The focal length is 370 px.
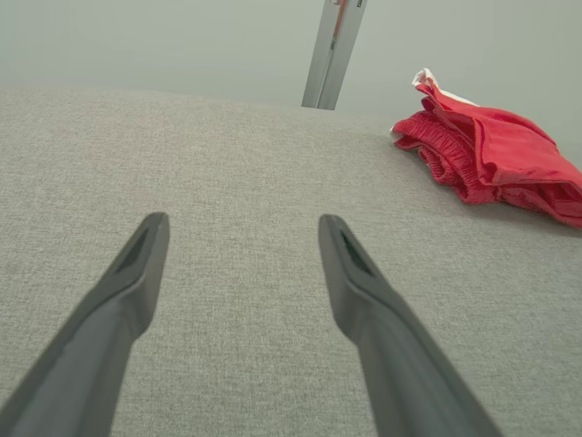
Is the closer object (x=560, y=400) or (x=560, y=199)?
(x=560, y=400)

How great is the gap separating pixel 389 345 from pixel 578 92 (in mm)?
1069

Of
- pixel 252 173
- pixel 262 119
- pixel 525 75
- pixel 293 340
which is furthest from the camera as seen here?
pixel 525 75

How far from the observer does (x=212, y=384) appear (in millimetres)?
179

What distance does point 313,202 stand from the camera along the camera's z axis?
0.983ft

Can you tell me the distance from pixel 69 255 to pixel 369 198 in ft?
0.755

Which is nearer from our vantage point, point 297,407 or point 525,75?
point 297,407

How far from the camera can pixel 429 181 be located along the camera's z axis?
0.364 meters

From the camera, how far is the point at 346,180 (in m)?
0.334

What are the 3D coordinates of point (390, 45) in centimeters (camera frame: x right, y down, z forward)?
(19.8, -34.7, 76.3)

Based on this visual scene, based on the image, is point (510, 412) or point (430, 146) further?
point (430, 146)

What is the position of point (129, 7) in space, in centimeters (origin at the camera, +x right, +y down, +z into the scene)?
(-29.7, -39.6, 63.8)

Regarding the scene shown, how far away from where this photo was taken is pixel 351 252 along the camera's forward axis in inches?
3.68

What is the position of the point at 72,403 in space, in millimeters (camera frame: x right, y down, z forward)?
(-36, 31, 57)

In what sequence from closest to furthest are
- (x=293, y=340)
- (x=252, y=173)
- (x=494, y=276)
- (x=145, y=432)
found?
(x=145, y=432)
(x=293, y=340)
(x=494, y=276)
(x=252, y=173)

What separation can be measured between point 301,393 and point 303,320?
4.1 centimetres

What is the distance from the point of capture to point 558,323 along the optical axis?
261 mm

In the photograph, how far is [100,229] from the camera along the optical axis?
0.229 metres

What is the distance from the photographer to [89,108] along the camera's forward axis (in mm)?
365

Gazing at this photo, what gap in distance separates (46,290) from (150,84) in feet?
2.124

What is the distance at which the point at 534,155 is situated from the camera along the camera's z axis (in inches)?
13.05

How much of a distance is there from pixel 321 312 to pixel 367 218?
10.1 cm
